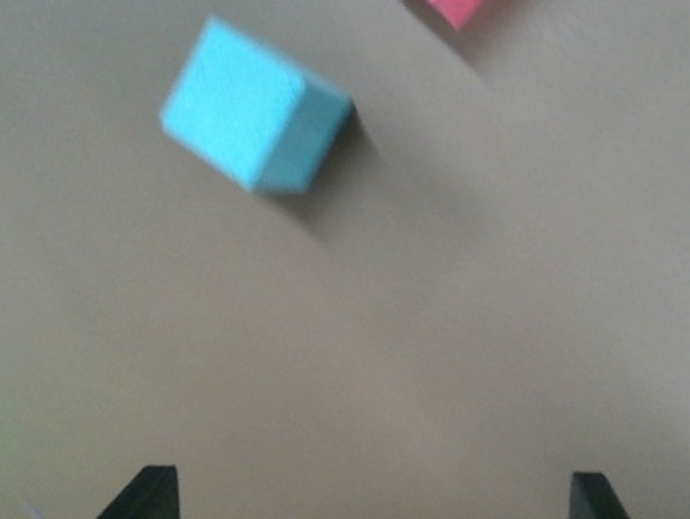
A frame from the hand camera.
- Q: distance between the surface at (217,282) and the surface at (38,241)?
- approx. 13.4 centimeters
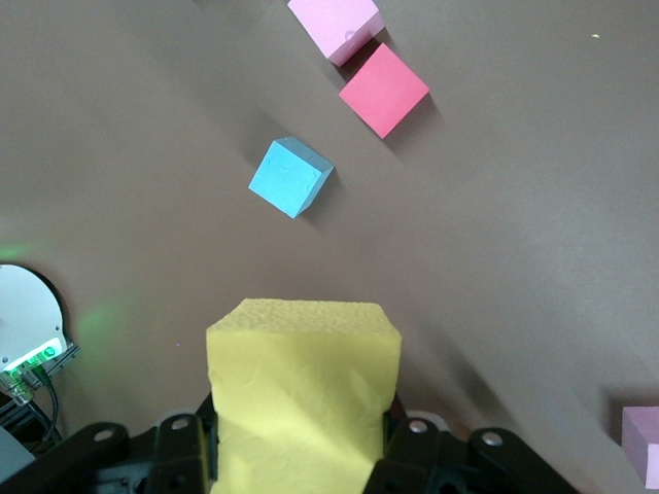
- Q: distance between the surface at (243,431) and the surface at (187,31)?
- approx. 46.1 centimeters
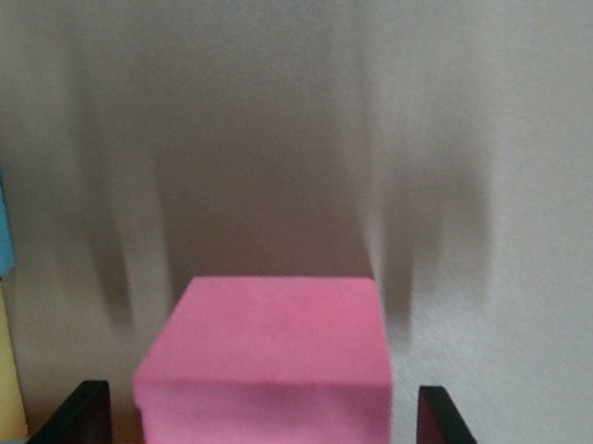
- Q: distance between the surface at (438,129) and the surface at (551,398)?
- approx. 10.1 centimeters
